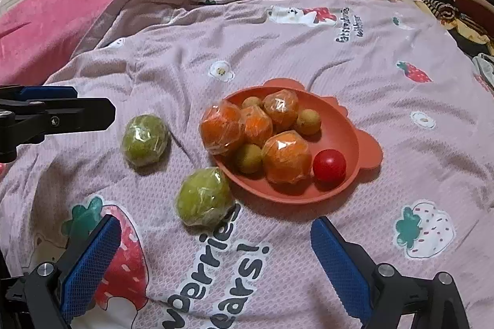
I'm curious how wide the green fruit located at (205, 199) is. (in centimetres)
4.3 centimetres
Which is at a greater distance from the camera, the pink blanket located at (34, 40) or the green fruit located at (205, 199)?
The pink blanket
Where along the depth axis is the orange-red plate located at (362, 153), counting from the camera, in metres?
0.180 metres
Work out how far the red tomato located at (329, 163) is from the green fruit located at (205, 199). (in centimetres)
9.9 centimetres
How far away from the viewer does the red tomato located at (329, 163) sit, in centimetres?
17.5 centimetres
